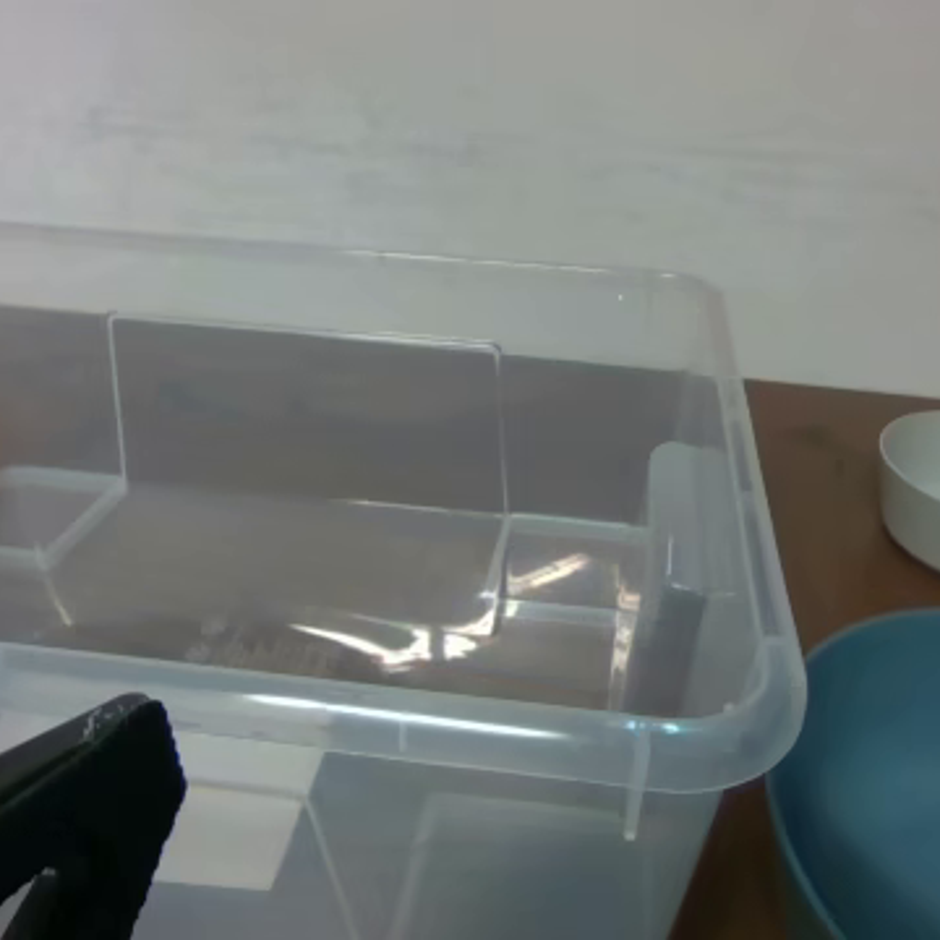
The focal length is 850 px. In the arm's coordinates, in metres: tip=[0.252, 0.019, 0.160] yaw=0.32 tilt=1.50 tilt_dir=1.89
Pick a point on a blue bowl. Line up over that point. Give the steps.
Blue bowl: at (923, 677)
Going straight down, the gripper lands: below the picture
Error right in the picture ~ 0.127 m
Error up in the picture ~ 0.166 m
Picture right, in the arm's axes = (cos(yaw), sin(yaw)) = (cos(0.32), sin(0.32)) = (0.949, 0.315)
Picture up, in the arm's axes = (-sin(yaw), cos(yaw)) = (-0.315, 0.949)
Move = error right * picture right + error up * picture up = 0.127 * (0.949, 0.315) + 0.166 * (-0.315, 0.949) = (0.068, 0.198) m
Target = tip + move = (0.252, 0.019) + (0.068, 0.198) = (0.320, 0.217) m
Distance to move = sqrt(0.068**2 + 0.198**2) = 0.209 m
Lined up before moving (within 0.02 m)? 0.209 >= 0.02, so no
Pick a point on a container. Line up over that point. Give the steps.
Container: at (330, 494)
Going straight down, the gripper lands: below the picture
Error right in the picture ~ -0.130 m
Error up in the picture ~ 0.324 m
Picture right, in the arm's axes = (cos(yaw), sin(yaw)) = (cos(0.32), sin(0.32)) = (0.949, 0.315)
Picture up, in the arm's axes = (-sin(yaw), cos(yaw)) = (-0.315, 0.949)
Move = error right * picture right + error up * picture up = -0.130 * (0.949, 0.315) + 0.324 * (-0.315, 0.949) = (-0.225, 0.267) m
Target = tip + move = (0.252, 0.019) + (-0.225, 0.267) = (0.027, 0.286) m
Distance to move = sqrt((-0.225)**2 + 0.267**2) = 0.349 m
Lined up before moving (within 0.02 m)? 0.349 >= 0.02, so no
